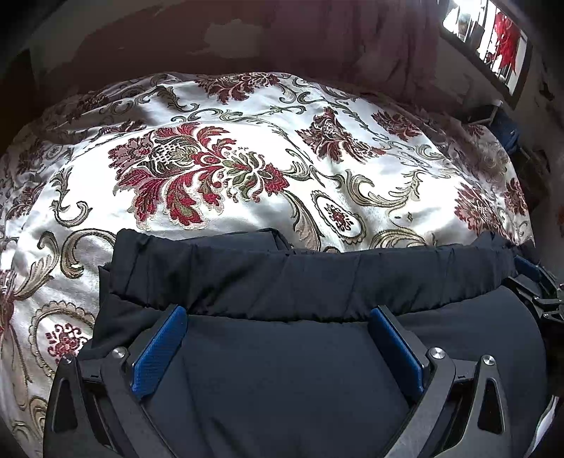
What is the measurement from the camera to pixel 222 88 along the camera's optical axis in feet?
1.27

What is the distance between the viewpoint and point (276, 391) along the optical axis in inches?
2.98

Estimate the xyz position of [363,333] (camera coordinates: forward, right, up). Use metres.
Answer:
(0.105, 0.046, -0.048)

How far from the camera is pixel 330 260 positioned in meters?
0.12

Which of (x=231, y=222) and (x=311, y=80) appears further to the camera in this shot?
(x=311, y=80)

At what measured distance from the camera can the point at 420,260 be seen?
125 mm

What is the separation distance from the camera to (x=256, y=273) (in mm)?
116

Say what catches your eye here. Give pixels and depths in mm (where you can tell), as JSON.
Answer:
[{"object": "bright window", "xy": [493, 46]}, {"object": "white floral bedspread", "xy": [218, 106], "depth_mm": 385}, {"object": "dark navy garment", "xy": [299, 352], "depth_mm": 94}]

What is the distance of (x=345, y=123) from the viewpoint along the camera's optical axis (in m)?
0.40

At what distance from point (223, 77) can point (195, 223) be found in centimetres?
44.1

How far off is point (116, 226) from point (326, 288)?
159 mm

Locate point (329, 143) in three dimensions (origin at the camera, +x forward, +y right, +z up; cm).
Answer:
(31.4, 8.2, 16.0)

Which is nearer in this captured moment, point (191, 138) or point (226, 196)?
point (226, 196)

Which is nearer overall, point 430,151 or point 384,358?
point 384,358

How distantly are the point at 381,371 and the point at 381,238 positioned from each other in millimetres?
167

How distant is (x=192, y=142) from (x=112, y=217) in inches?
4.57

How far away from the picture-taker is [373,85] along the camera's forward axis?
59.0 cm

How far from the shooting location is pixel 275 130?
28.2 cm
